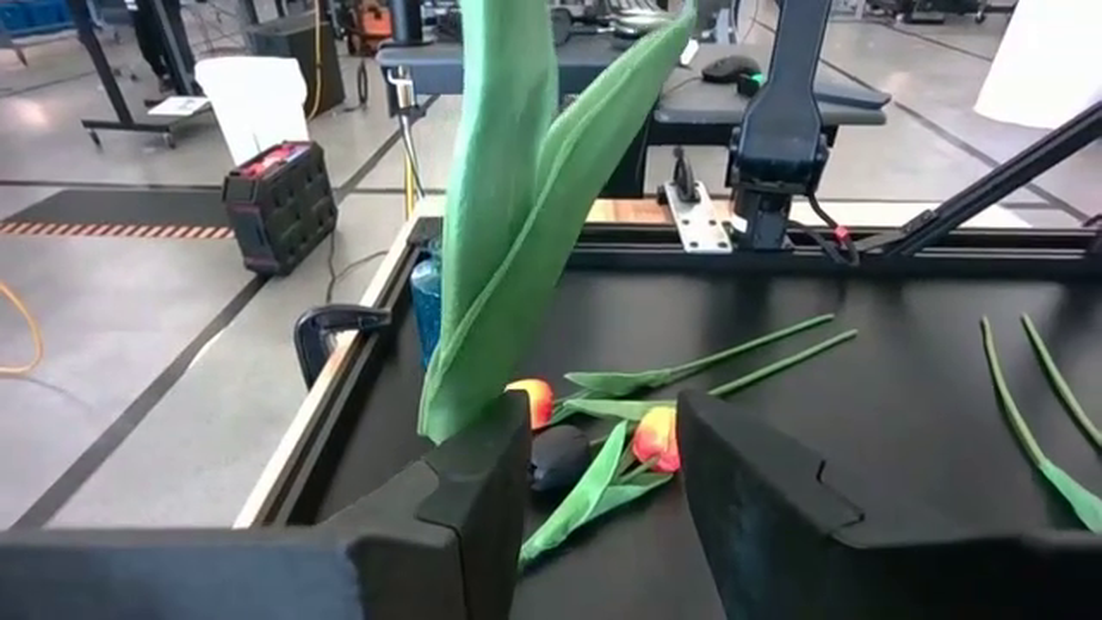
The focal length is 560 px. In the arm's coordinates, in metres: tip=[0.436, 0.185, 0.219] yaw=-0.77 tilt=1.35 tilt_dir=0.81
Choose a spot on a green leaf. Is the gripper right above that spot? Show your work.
Green leaf: pixel (579, 505)
Spot straight below the gripper: below the picture
Gap right in the picture ≈ -0.005 m
Gap up in the picture ≈ 0.133 m
Picture right, in the arm's axes = (cos(yaw), sin(yaw)) = (cos(-0.77), sin(-0.77)) = (0.718, -0.696)
Picture up, in the arm's axes = (-sin(yaw), cos(yaw)) = (0.696, 0.718)
Move = gap right × picture right + gap up × picture up = -0.005 × (0.718, -0.696) + 0.133 × (0.696, 0.718) = (0.089, 0.099) m
Target = tip + move = (0.436, 0.185) + (0.089, 0.099) = (0.525, 0.284) m
Length of the move = √(0.089² + 0.099²) = 0.133 m
Lined up (within 0.02 m)? 0.133 ≥ 0.02, so no
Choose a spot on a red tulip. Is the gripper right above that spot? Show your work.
Red tulip: pixel (544, 405)
Spot straight below the gripper: below the picture
Gap right in the picture ≈ -0.026 m
Gap up in the picture ≈ 0.208 m
Picture right, in the arm's axes = (cos(yaw), sin(yaw)) = (cos(-0.77), sin(-0.77)) = (0.718, -0.696)
Picture up, in the arm's axes = (-sin(yaw), cos(yaw)) = (0.696, 0.718)
Move = gap right × picture right + gap up × picture up = -0.026 × (0.718, -0.696) + 0.208 × (0.696, 0.718) = (0.126, 0.167) m
Target = tip + move = (0.436, 0.185) + (0.126, 0.167) = (0.562, 0.352) m
Length of the move = √(0.126² + 0.167²) = 0.209 m
Lined up (within 0.02 m)? 0.209 ≥ 0.02, so no
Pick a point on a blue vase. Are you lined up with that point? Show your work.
Blue vase: pixel (426, 269)
Spot straight below the gripper: below the picture
Gap right in the picture ≈ -0.111 m
Gap up in the picture ≈ 0.280 m
Picture right, in the arm's axes = (cos(yaw), sin(yaw)) = (cos(-0.77), sin(-0.77)) = (0.718, -0.696)
Picture up, in the arm's axes = (-sin(yaw), cos(yaw)) = (0.696, 0.718)
Move = gap right × picture right + gap up × picture up = -0.111 × (0.718, -0.696) + 0.280 × (0.696, 0.718) = (0.115, 0.278) m
Target = tip + move = (0.436, 0.185) + (0.115, 0.278) = (0.551, 0.463) m
Length of the move = √(0.115² + 0.278²) = 0.301 m
Lined up (within 0.02 m)? 0.301 ≥ 0.02, so no
